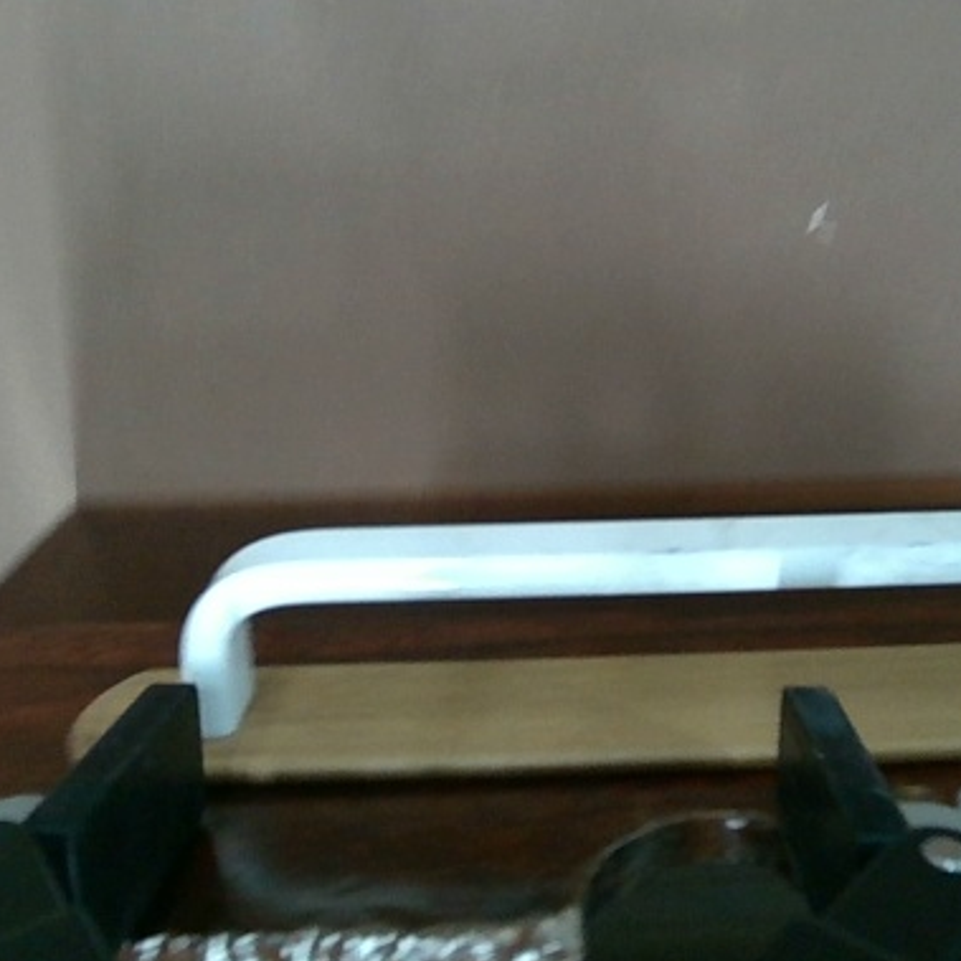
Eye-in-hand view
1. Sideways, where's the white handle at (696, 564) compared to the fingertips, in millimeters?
The TCP must translate sideways to align with the white handle at (696, 564), by 33 mm to the right.
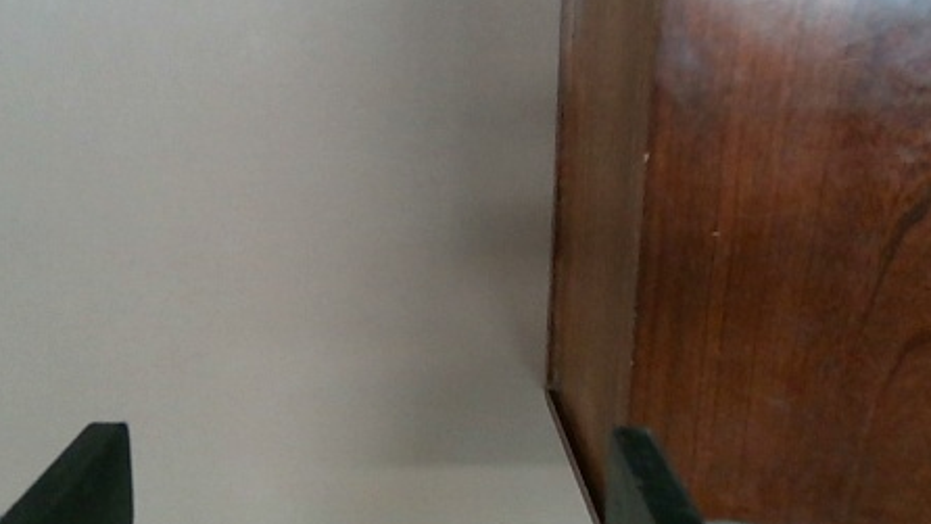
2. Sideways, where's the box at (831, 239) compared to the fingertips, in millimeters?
The TCP must translate sideways to align with the box at (831, 239), by 212 mm to the right.
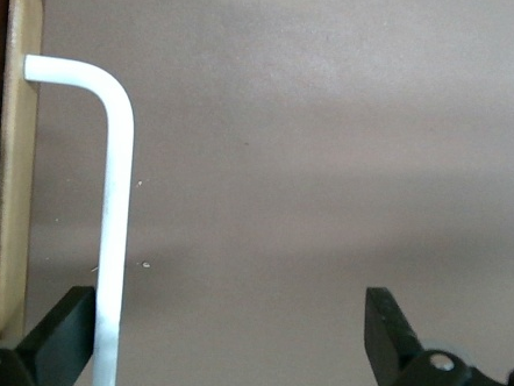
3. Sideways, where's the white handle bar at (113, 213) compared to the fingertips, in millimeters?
The TCP must translate sideways to align with the white handle bar at (113, 213), by 32 mm to the left.
